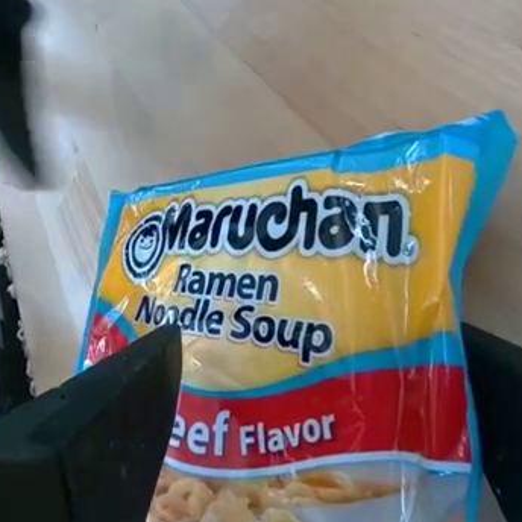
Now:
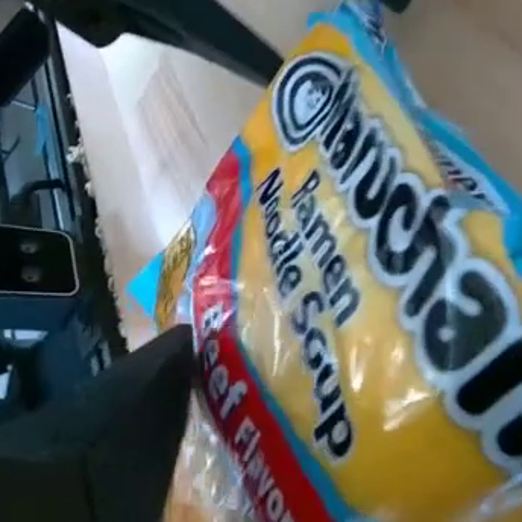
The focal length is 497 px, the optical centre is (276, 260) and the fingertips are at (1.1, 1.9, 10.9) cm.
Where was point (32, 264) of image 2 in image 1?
out of view
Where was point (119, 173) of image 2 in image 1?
[41, 275]
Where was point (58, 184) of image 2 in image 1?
out of view
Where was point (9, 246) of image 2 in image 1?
out of view
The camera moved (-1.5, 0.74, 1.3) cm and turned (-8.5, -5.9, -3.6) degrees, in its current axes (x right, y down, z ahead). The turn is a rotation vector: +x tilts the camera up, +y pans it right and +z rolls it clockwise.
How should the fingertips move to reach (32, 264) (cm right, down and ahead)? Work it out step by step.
In image 1: out of view, so can't triangulate
Estimated depth: about 23.7 cm
Right of the camera = (x - centre x) * depth / focal length = (32 - 276) * 23.7 / 497 = -11.6 cm
Down from the camera = (y - centre y) * depth / focal length = (264 - 260) * 23.7 / 497 = 0.2 cm
Offset = (right, down, depth) - fingertips = (-11.6, 0.2, 23.7) - (1.1, 1.9, 10.9) = (-12.7, -1.7, 12.8) cm
Is that point where the fingertips would close? no
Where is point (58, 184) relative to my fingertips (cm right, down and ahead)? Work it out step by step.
In image 1: out of view, so can't triangulate
Estimated depth: about 31.4 cm
Right of the camera = (x - centre x) * depth / focal length = (58 - 276) * 31.4 / 497 = -13.8 cm
Down from the camera = (y - centre y) * depth / focal length = (184 - 260) * 31.4 / 497 = -4.8 cm
Offset = (right, down, depth) - fingertips = (-13.8, -4.8, 31.4) - (1.1, 1.9, 10.9) = (-14.9, -6.7, 20.5) cm
Is that point where the fingertips would close? no
